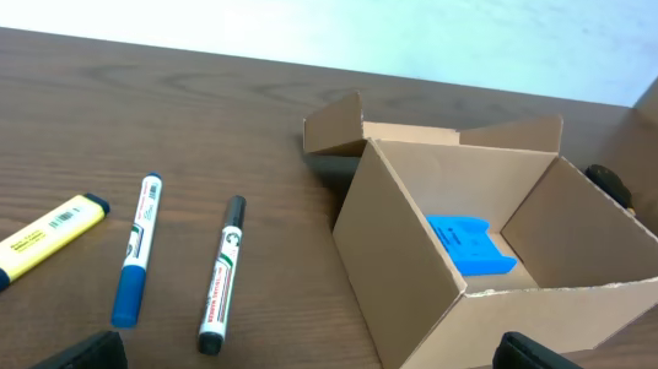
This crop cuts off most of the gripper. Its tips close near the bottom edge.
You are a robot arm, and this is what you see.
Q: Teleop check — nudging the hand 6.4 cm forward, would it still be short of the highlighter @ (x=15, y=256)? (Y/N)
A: Y
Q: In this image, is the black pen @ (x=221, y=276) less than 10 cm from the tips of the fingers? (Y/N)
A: N
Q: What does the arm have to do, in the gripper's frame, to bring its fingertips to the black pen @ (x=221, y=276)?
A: left 5.7 cm, then down 8.5 cm, then forward 15.3 cm
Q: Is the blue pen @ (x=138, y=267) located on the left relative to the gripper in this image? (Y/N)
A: Y
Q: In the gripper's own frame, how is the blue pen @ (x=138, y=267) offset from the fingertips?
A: left 11.0 cm, then down 7.6 cm, then forward 14.8 cm
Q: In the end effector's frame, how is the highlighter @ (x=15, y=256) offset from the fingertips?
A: left 17.9 cm, then down 6.0 cm, then forward 13.6 cm
